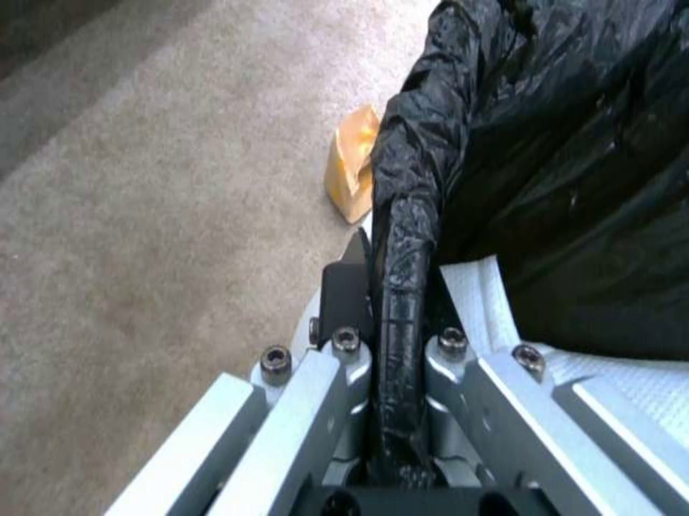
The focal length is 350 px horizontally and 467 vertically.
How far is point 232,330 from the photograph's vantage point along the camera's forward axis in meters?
0.473

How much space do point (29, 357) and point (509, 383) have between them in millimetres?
512

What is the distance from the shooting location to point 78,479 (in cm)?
36.3

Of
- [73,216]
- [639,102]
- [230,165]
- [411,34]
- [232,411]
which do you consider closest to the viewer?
[232,411]

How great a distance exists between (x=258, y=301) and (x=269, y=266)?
0.048 metres

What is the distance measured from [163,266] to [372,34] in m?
0.687

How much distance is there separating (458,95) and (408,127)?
24 millimetres

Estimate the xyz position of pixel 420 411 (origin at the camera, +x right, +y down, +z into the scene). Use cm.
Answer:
(2.0, 3.0, 9.0)

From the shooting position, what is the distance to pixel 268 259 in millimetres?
536

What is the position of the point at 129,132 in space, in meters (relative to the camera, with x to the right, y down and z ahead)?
(-0.348, -0.152, 0.569)

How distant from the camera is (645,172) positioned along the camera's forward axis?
0.583ft

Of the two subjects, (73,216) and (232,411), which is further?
(73,216)

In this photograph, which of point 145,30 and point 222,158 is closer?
point 222,158

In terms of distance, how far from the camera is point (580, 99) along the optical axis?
16.2 cm

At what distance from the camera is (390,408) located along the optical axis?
0.089 metres

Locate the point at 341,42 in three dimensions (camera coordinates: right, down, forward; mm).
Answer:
(-5, -388, 848)

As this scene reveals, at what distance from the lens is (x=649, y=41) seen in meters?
0.154

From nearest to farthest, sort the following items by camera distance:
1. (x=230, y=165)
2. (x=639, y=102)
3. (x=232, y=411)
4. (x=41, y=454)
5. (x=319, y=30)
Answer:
(x=232, y=411), (x=639, y=102), (x=41, y=454), (x=230, y=165), (x=319, y=30)

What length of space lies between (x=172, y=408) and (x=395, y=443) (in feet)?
1.321

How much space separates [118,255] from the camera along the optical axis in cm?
47.6

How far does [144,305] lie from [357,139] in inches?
14.98

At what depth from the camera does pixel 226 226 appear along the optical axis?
1.775 ft

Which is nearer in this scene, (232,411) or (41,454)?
(232,411)
